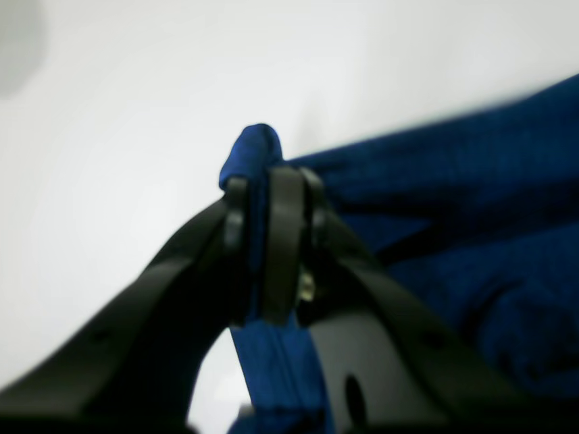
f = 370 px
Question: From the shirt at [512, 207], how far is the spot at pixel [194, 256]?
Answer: The distance is about 15.6 cm.

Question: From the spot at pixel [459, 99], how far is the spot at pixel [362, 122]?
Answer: The distance is about 5.3 cm.

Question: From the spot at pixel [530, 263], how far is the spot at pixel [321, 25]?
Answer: The distance is about 17.1 cm.

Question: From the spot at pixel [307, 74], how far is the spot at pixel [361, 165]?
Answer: The distance is about 7.3 cm.

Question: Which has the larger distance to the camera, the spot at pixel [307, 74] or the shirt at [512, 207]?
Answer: I think the spot at pixel [307, 74].

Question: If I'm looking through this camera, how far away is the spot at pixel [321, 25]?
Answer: Its depth is about 22.1 cm.

